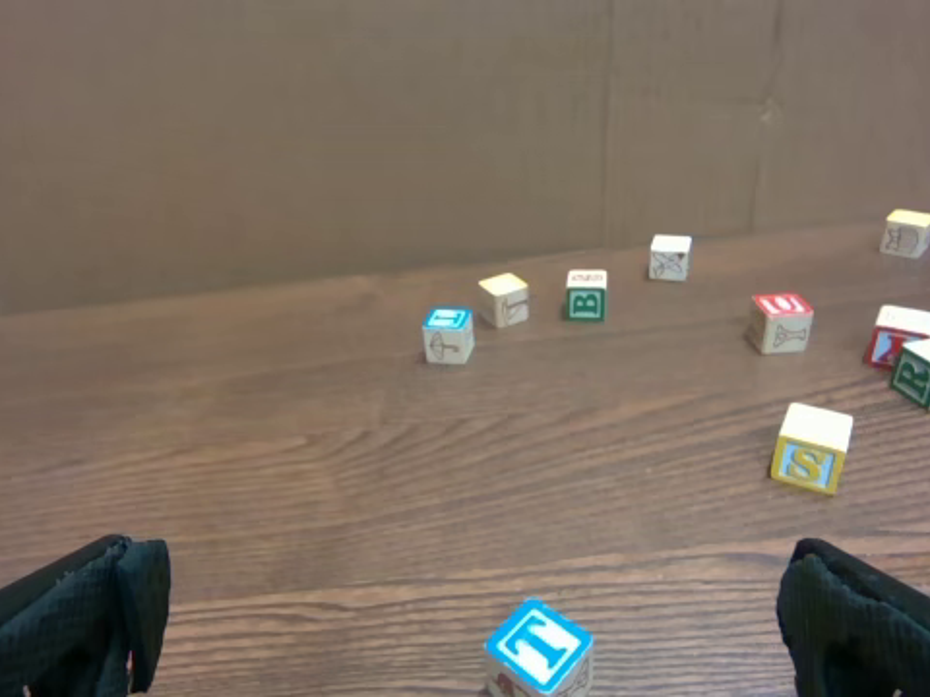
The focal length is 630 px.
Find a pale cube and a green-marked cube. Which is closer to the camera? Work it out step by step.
Pale cube: at (814, 438), depth ≈ 31.1 cm
Green-marked cube: at (586, 279), depth ≈ 49.4 cm
Comparison: 31.1 < 49.4
Answer: pale cube
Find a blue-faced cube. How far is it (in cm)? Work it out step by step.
Location: (537, 647)
Opposite edges: (487, 647), (591, 647)
Size in the image = 591 - 487 = 104 px
Physical size ≈ 3.8 cm
Depth = focal length * physical size / size in the image = 630 * 3.8 / 104 = 23.0 cm
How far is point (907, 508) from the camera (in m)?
0.30
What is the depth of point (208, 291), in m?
0.67
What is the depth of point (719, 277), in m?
0.54
